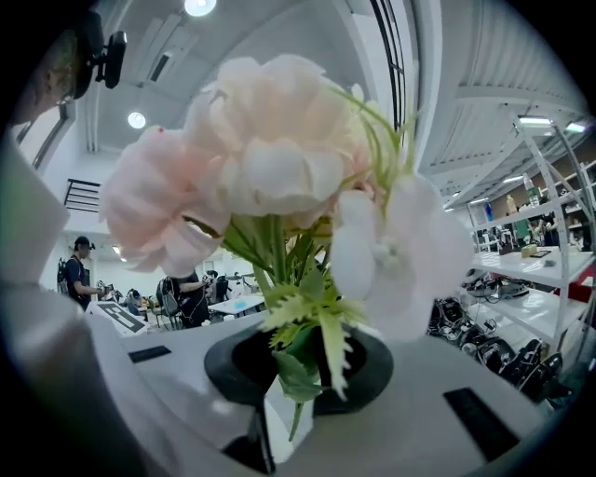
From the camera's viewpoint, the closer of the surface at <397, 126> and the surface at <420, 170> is the surface at <420, 170>.
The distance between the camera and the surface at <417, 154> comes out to 1.67 m.
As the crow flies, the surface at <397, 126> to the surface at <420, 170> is 1.31 m.
